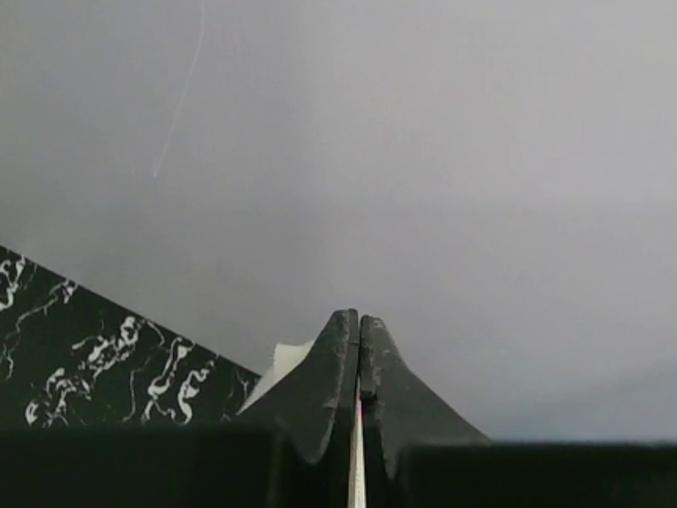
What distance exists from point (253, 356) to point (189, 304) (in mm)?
126

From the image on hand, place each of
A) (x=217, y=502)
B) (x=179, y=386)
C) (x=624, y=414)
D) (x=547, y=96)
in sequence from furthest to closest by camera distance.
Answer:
(x=624, y=414)
(x=179, y=386)
(x=547, y=96)
(x=217, y=502)

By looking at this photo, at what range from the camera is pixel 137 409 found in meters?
0.77

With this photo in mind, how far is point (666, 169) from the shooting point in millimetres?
627

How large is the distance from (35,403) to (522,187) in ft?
1.96

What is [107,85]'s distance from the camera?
0.64m

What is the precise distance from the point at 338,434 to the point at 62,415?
0.73 m

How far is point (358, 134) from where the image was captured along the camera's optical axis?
0.64 meters

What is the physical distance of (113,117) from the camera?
26.08 inches

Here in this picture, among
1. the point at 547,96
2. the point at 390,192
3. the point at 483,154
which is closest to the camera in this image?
the point at 547,96

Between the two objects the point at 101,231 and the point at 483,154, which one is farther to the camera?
the point at 101,231

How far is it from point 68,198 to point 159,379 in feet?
0.84

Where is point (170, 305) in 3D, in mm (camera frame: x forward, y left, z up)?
(847, 228, -70)

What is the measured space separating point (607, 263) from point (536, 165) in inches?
6.68

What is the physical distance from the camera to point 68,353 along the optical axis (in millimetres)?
766

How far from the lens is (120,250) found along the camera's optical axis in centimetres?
78.8

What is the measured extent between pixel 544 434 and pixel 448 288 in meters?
0.35

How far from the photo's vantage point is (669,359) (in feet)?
2.66

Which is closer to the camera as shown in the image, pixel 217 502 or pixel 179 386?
pixel 217 502

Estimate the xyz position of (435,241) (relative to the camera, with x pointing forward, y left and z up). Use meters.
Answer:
(0.723, -0.116, 0.015)

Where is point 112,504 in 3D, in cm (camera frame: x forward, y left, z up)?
(3.3, 1.2, -1.3)

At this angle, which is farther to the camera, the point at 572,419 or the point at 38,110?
the point at 572,419

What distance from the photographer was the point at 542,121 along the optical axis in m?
0.61
